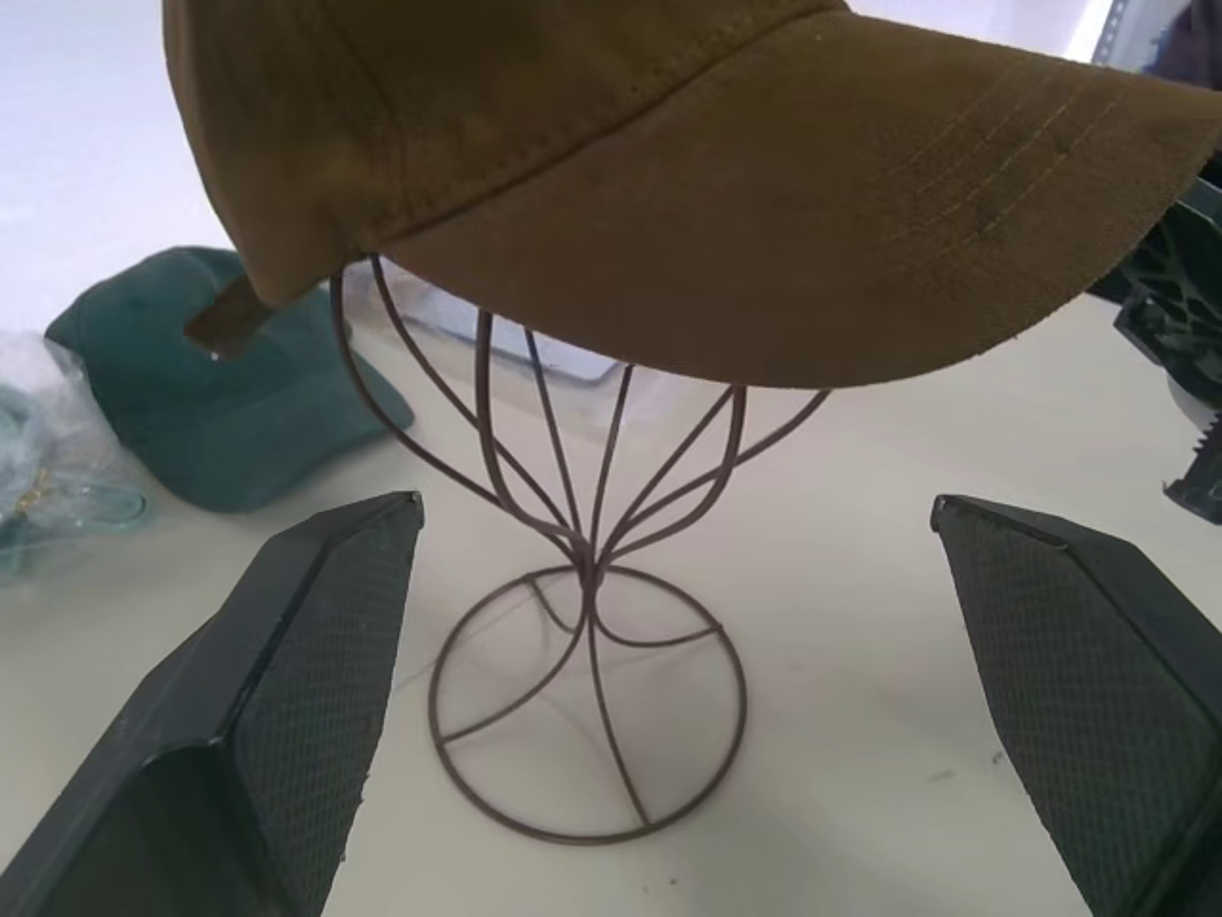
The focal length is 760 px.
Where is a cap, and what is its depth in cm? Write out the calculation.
Location: (631, 153)
Endpoints: (209, 194), (1179, 194)
Size in pixels = 1179 − 209 = 970 px
Real size ≈ 17.0 cm
Depth = focal length × real size ÷ size in pixels = 760 × 17.0 ÷ 970 = 13.3 cm
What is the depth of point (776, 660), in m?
0.38
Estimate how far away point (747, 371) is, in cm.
12.9
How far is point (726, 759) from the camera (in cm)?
33.5
